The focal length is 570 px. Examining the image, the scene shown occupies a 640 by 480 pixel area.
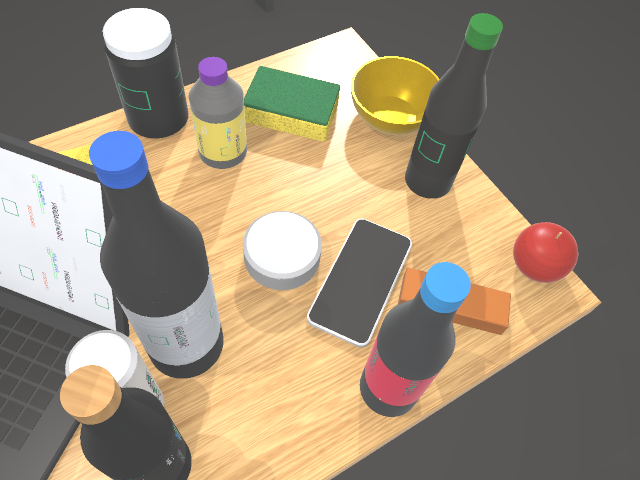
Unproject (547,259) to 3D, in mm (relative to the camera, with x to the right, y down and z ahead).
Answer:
(239, 21, 604)

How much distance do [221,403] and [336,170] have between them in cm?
31.4

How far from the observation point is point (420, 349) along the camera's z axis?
1.402ft

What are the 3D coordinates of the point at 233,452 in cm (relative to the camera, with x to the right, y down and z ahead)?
(-8.1, 19.8, 53.4)

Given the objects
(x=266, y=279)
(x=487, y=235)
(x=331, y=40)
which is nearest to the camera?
(x=266, y=279)

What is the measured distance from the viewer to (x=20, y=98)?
1823 mm

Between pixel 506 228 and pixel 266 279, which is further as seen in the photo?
pixel 506 228

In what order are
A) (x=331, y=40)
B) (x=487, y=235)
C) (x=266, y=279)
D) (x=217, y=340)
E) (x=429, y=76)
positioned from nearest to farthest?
(x=217, y=340), (x=266, y=279), (x=487, y=235), (x=429, y=76), (x=331, y=40)

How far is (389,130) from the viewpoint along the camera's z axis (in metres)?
0.711

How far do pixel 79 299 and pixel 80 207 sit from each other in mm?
123

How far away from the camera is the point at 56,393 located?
0.539 m

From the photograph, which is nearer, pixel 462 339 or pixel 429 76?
pixel 462 339

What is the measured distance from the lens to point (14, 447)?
512 mm

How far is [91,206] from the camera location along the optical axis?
46.4 cm

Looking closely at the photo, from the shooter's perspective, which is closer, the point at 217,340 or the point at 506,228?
the point at 217,340

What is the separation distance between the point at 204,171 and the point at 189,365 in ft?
0.849

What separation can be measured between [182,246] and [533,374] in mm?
1276

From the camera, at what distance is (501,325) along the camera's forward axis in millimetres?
594

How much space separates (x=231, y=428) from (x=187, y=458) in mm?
55

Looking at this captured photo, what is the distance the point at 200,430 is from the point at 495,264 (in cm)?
36.8

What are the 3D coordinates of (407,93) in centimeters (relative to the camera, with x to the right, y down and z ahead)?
(11.8, -19.8, 77.6)

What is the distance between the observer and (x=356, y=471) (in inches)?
51.49

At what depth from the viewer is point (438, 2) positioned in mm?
2215
